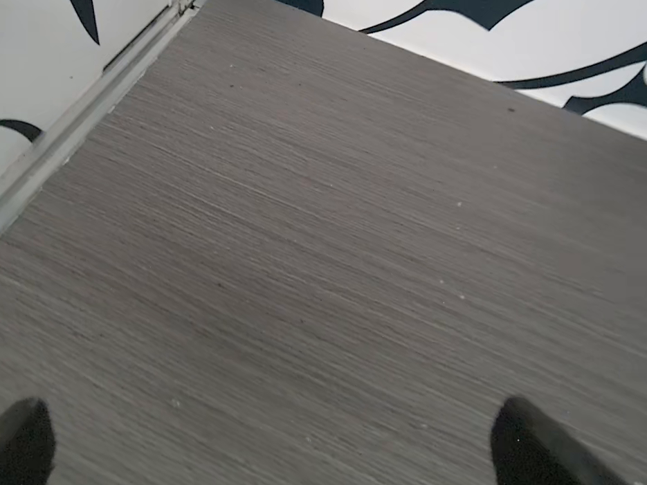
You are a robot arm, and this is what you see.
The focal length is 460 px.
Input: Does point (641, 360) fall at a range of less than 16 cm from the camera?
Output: No.
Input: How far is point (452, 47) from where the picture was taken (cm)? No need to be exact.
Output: About 48 cm from the camera.
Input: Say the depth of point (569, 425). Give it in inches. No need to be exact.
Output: About 12 in.
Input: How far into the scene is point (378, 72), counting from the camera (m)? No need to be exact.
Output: Approximately 0.43 m.
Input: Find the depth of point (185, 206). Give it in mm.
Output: Maybe 312 mm.
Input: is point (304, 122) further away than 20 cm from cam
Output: Yes.
